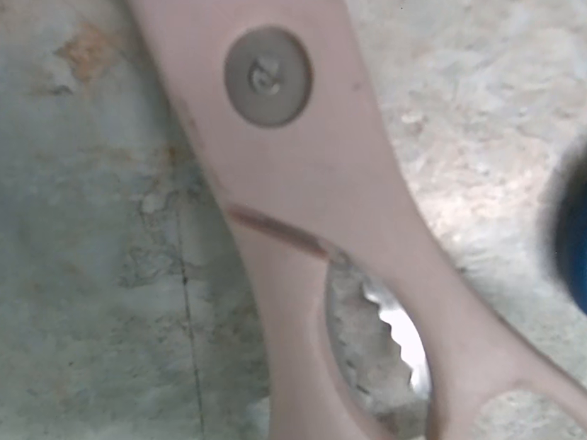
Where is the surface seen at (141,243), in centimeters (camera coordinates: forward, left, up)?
(9.0, 2.9, -0.4)

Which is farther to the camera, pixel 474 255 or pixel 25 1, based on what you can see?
pixel 474 255

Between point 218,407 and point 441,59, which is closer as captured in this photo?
point 441,59

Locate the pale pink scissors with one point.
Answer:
(292, 154)

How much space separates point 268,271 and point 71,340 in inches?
1.89

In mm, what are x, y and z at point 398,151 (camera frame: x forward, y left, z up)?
(87, -19, 11)

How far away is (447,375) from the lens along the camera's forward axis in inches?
3.36

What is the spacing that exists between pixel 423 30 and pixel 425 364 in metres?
0.057

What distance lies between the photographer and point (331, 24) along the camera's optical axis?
7.1 centimetres

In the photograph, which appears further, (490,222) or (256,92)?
(490,222)

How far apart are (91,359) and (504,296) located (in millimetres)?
88

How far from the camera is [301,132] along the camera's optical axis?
75 millimetres

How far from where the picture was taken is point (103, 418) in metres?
0.105

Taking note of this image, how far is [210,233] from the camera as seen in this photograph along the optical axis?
0.297 feet

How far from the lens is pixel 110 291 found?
0.304 feet

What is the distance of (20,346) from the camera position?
0.315 feet

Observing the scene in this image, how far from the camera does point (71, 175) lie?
0.084 metres

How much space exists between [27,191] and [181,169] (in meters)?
0.028
